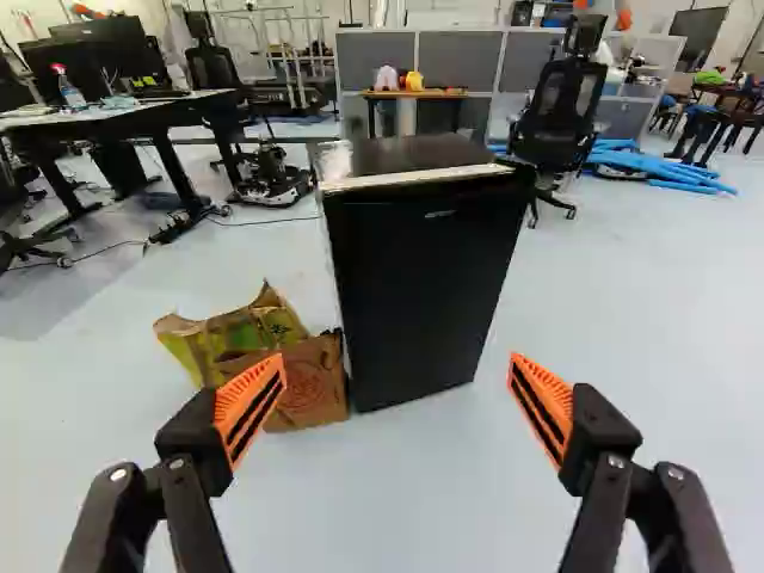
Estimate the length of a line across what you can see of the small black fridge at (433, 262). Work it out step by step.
True span ~ 43.7 cm
Endpoints: (336, 278), (513, 249)
Span in the image = sqrt((513 - 336)**2 + (278 - 249)**2) = 179 px
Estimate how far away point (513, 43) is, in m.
2.57
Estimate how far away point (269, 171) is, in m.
2.33
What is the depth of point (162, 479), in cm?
9.9
